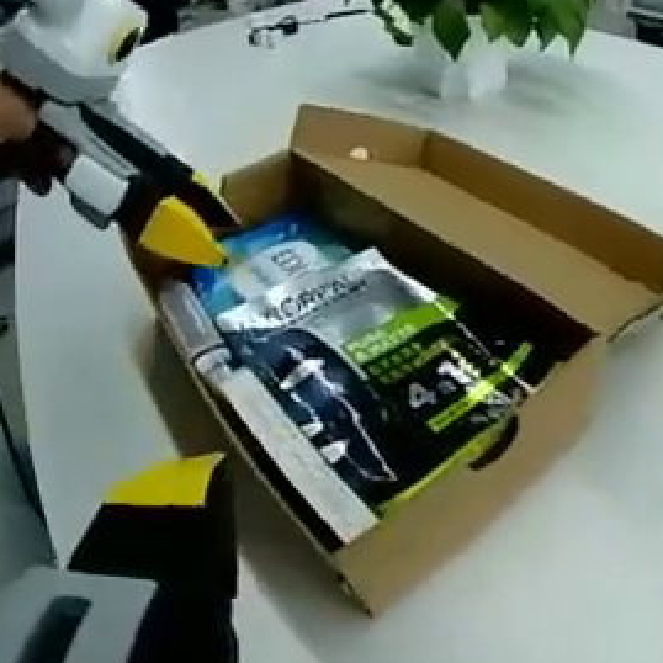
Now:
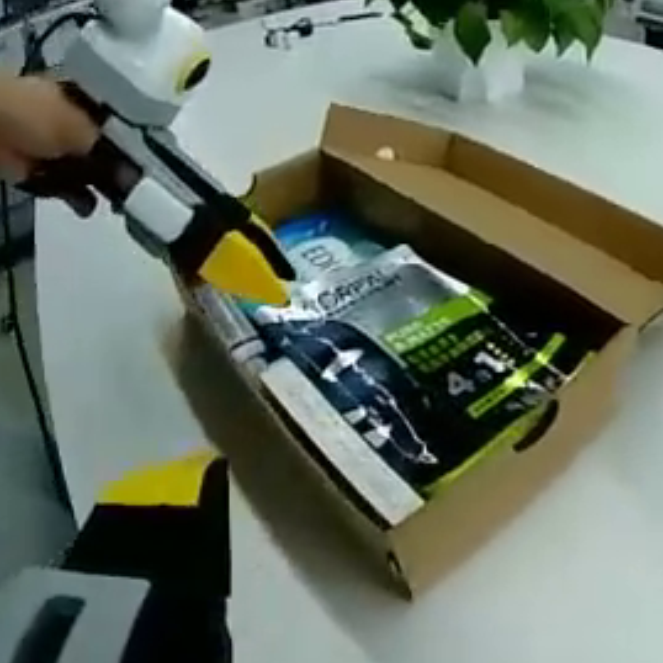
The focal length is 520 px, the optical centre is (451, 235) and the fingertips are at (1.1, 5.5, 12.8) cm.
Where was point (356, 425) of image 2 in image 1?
[313, 438]
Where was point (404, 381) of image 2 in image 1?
[365, 393]
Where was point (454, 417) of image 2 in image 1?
[414, 431]
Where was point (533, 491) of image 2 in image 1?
[500, 505]
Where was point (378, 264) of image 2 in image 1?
[344, 269]
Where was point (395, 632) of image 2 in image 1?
[358, 648]
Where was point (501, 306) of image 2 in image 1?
[469, 313]
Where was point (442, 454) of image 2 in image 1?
[401, 470]
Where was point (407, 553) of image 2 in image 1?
[360, 573]
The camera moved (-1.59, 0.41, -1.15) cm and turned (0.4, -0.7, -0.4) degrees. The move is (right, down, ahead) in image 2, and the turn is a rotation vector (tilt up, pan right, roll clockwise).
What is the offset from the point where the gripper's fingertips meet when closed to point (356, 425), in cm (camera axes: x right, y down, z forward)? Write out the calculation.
Same point in image 1: (313, 438)
Lens distortion: too large to triangulate
Estimated depth: about 22.4 cm
Right of the camera: about -4.4 cm
Down from the camera: about 8.7 cm
Offset = (right, down, depth) - fingertips = (-4.4, 8.7, 22.4) - (1.1, 5.5, 12.8) = (-5.5, 3.2, 9.6) cm
Would closing now pinch that exact spot? no
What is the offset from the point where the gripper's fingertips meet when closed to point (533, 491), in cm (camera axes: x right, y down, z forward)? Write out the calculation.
Same point in image 1: (500, 505)
Lens distortion: too large to triangulate
Estimated depth: about 24.7 cm
Right of the camera: about 4.3 cm
Down from the camera: about 13.5 cm
Offset = (right, down, depth) - fingertips = (4.3, 13.5, 24.7) - (1.1, 5.5, 12.8) = (3.2, 8.0, 11.9) cm
Would closing now pinch that exact spot? no
